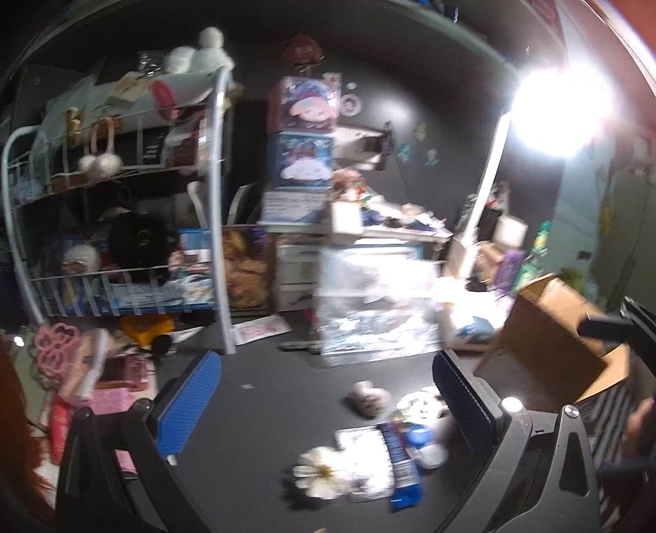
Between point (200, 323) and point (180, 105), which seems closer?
point (180, 105)

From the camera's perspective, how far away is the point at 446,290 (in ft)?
1.678

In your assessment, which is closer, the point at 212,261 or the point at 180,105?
the point at 180,105

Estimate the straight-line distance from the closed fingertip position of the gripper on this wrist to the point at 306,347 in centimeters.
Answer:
24.3

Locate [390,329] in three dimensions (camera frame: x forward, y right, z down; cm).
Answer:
(38.3, 10.0, 8.3)

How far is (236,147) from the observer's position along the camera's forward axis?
415mm

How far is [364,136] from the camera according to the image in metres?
0.490

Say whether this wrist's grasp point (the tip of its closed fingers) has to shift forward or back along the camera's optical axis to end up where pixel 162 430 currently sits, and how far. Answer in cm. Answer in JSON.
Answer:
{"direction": "back", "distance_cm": 7.2}

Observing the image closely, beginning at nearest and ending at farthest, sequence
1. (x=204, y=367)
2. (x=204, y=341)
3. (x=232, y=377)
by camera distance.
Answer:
(x=204, y=367) < (x=232, y=377) < (x=204, y=341)

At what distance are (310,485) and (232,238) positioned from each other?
1.076 feet

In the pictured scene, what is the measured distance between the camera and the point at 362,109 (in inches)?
17.57

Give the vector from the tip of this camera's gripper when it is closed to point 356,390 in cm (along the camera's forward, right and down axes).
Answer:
(15.2, 3.6, 10.3)

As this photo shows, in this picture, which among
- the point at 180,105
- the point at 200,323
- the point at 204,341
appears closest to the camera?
the point at 180,105

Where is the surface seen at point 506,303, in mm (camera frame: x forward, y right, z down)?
(472, 414, 61)

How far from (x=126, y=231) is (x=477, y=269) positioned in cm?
74.0

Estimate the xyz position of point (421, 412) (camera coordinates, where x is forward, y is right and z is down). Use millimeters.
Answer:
(256, 114, 163)

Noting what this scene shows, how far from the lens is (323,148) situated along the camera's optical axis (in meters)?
0.347

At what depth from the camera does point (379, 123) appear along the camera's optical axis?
18.52 inches

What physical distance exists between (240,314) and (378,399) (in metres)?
0.261

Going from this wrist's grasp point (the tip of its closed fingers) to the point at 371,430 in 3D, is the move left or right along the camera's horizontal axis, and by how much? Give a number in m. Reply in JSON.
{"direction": "right", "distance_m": 0.052}

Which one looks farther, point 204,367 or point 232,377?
point 232,377

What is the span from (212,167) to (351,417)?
1.028 ft

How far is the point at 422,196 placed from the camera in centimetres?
58.3

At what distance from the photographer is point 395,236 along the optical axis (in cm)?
41.4

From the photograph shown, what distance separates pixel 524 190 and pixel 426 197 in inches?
12.74

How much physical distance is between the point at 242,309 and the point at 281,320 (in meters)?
0.070

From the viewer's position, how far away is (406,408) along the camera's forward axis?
0.852ft
